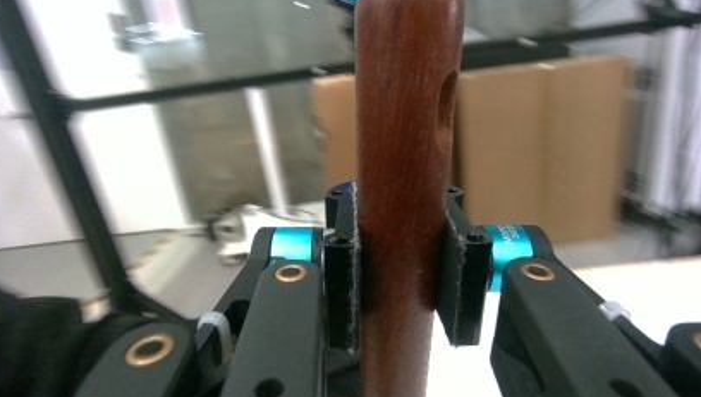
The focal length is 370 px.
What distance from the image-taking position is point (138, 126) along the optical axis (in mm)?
2618

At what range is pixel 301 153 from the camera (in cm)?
255.3

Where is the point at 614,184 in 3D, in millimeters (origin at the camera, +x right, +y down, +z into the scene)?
(1221, -64, 1712)

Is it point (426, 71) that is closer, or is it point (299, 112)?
point (426, 71)

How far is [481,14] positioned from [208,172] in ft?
6.72

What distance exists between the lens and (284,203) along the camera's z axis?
8.746 feet

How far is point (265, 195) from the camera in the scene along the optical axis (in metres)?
2.75

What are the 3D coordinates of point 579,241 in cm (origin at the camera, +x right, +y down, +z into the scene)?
(112.5, 21.1, 181.7)

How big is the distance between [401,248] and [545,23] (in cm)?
244.7

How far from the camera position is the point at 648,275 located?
22.26 inches

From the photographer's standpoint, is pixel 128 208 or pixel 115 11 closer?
pixel 115 11

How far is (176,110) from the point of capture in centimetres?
255.3

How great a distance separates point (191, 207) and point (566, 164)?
245.2cm

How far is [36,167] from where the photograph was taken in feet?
8.63

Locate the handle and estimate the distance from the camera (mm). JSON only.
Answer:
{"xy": [406, 122], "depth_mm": 76}

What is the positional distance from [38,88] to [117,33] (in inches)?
81.16

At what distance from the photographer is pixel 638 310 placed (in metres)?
0.50

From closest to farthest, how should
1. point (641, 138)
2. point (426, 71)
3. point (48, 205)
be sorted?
point (426, 71) → point (641, 138) → point (48, 205)
